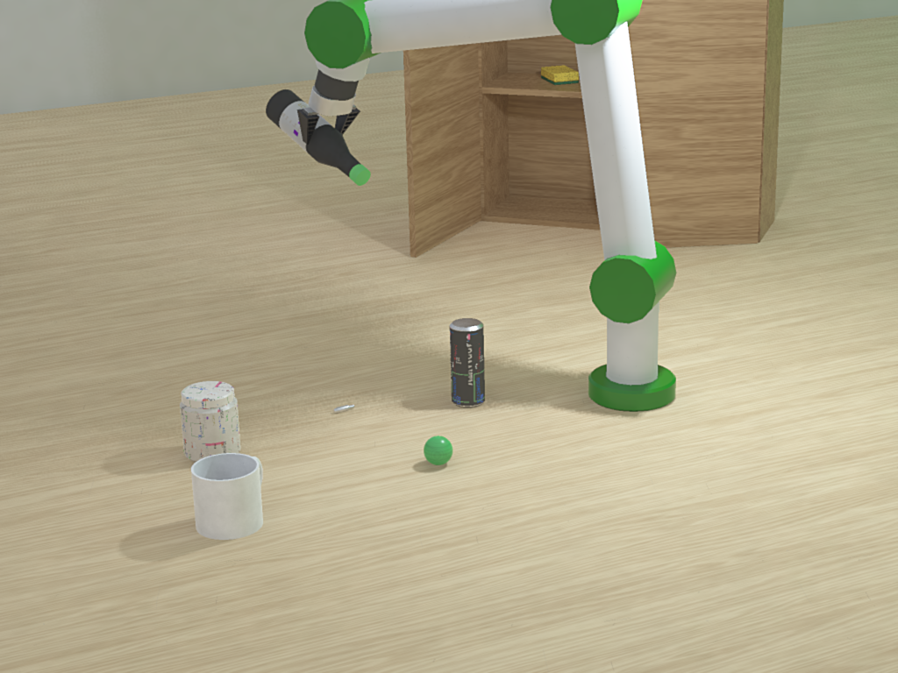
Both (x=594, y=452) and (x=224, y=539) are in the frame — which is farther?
(x=594, y=452)

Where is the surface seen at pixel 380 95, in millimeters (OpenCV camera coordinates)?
(-202, -706, 4918)

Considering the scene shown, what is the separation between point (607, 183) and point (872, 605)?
2.616 ft

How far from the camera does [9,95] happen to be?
4803 mm

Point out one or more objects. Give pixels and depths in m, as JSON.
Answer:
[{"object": "jar", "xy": [209, 420], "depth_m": 2.424}, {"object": "bottle", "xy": [322, 138], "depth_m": 2.696}]

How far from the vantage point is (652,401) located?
8.516 ft

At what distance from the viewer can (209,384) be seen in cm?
247.6

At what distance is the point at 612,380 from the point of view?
262.9 centimetres

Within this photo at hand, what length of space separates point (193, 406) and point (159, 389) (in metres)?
0.333

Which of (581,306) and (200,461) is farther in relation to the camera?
(581,306)

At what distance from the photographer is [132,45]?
490.8 centimetres

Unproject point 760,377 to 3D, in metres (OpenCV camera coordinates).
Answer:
(0.506, 0.066, 2.725)

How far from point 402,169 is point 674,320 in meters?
1.260

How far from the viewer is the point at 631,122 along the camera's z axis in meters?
2.496

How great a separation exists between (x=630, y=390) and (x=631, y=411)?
0.112ft

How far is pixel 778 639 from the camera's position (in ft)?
6.377

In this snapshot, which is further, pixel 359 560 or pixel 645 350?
pixel 645 350

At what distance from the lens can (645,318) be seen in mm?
2579
